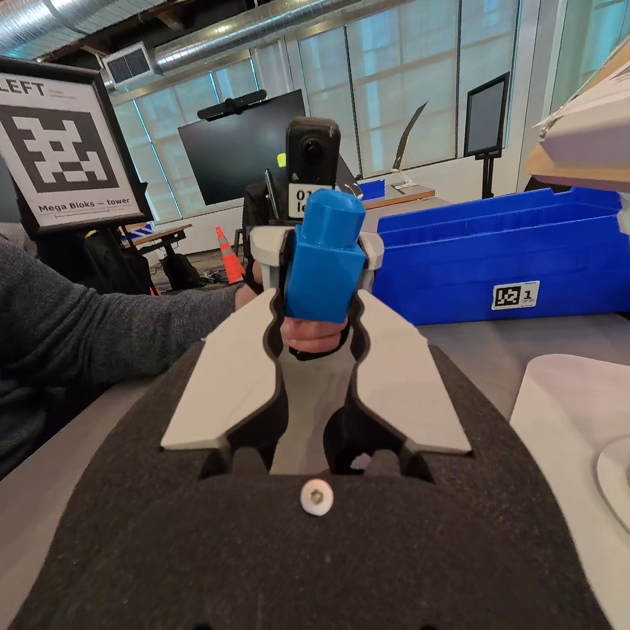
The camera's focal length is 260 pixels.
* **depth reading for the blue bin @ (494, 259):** 25.9 cm
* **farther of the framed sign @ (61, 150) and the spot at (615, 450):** the framed sign @ (61, 150)
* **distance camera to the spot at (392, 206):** 159.3 cm
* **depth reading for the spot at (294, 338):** 22.7 cm
